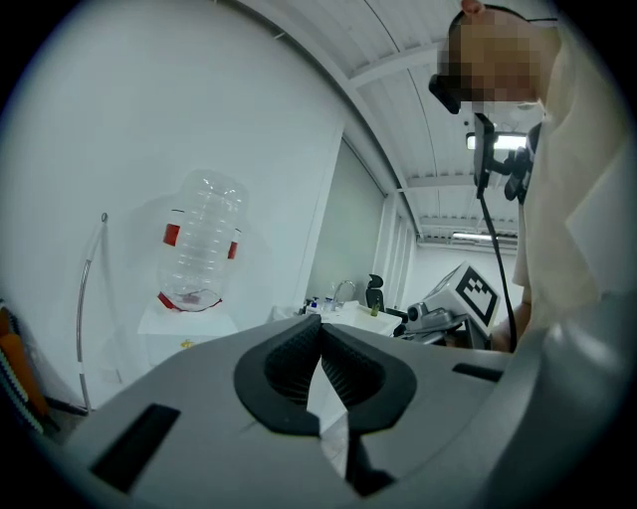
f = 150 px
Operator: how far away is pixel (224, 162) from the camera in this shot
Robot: 0.57 m
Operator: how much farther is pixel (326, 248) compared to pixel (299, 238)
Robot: 0.43 m
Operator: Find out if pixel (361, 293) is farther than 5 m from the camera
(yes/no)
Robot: No
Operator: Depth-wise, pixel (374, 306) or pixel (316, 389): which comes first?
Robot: Pixel (316, 389)
